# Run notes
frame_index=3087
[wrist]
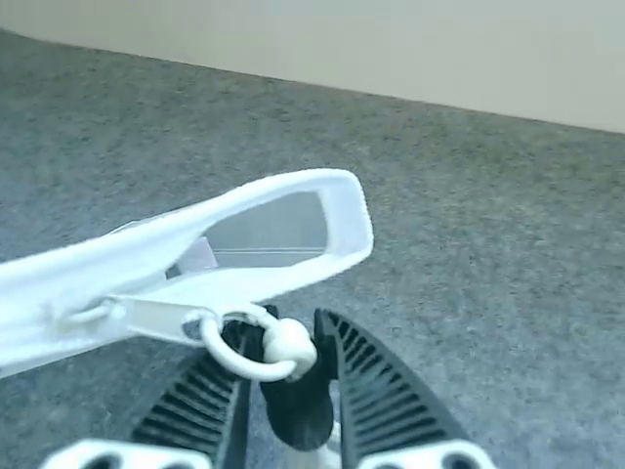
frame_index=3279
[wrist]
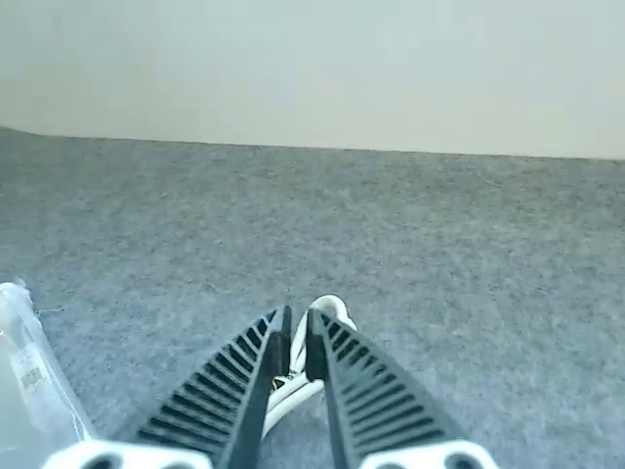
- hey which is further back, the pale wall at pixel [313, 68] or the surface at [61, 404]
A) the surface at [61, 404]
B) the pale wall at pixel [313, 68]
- B) the pale wall at pixel [313, 68]
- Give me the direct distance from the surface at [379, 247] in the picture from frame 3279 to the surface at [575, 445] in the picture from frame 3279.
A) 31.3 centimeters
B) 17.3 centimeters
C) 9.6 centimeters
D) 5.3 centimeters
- B) 17.3 centimeters
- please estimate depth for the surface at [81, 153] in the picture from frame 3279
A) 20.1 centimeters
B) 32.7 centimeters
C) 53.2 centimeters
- C) 53.2 centimeters
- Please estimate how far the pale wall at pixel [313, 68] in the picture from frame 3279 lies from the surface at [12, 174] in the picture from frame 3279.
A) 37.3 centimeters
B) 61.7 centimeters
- A) 37.3 centimeters
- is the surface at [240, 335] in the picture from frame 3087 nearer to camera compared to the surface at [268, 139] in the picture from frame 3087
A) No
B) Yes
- B) Yes
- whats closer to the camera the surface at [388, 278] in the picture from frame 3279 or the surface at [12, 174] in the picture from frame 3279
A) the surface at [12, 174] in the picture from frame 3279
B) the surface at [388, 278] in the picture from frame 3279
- B) the surface at [388, 278] in the picture from frame 3279
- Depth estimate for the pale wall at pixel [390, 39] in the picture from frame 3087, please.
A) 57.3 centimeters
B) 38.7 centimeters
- B) 38.7 centimeters
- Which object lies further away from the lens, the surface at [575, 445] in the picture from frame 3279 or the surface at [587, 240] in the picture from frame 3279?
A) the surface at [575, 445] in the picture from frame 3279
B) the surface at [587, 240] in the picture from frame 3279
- B) the surface at [587, 240] in the picture from frame 3279
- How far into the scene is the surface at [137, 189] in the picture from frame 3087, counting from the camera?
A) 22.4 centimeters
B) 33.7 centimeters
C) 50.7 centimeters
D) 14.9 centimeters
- B) 33.7 centimeters
